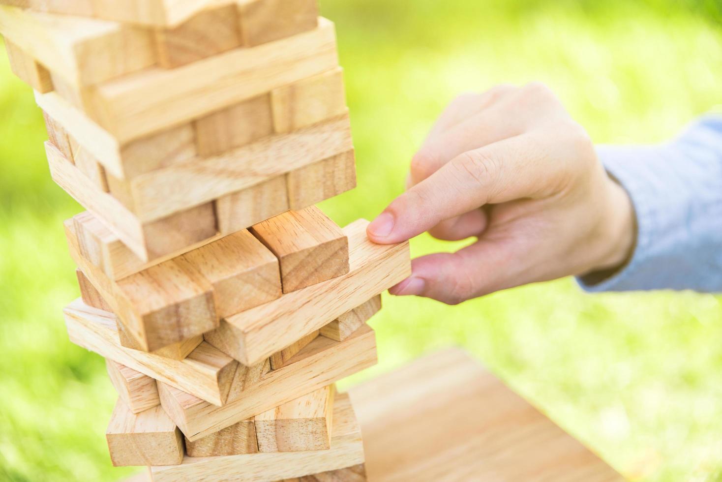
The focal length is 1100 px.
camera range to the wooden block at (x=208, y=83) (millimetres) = 314
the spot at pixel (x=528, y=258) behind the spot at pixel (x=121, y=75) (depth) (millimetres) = 142
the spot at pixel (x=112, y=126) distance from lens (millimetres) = 306
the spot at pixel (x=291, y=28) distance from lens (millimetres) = 322
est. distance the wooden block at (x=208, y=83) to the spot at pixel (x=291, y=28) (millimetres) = 30
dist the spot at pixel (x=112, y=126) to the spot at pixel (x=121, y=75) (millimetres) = 15
